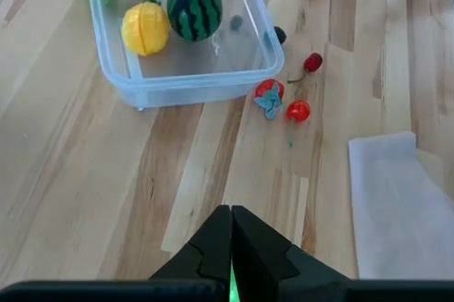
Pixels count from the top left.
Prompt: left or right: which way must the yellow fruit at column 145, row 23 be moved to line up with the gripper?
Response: right

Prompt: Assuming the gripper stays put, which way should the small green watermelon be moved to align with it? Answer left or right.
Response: right

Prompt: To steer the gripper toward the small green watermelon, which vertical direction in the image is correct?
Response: up

